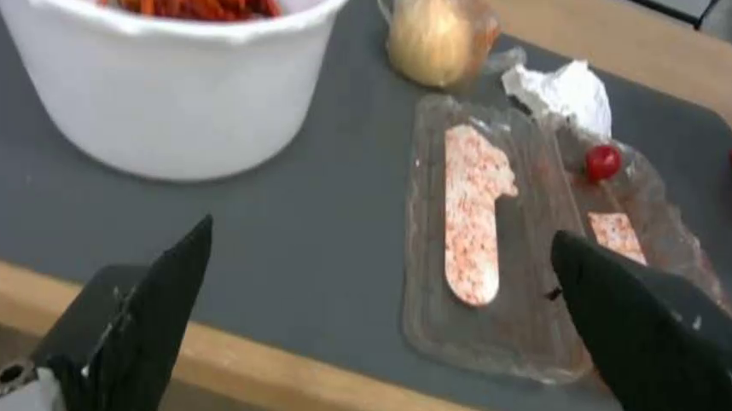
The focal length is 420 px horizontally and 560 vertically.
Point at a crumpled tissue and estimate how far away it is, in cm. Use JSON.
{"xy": [566, 92], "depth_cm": 41.2}
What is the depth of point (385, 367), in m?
0.23
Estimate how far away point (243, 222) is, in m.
0.26
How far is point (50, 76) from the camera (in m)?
0.22
